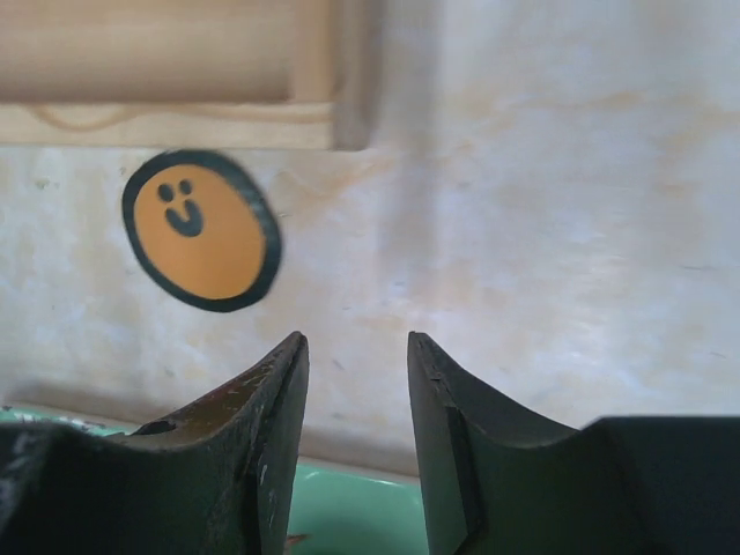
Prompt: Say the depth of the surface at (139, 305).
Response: about 0.256 meters

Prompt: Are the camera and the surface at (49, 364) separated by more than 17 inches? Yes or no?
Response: no

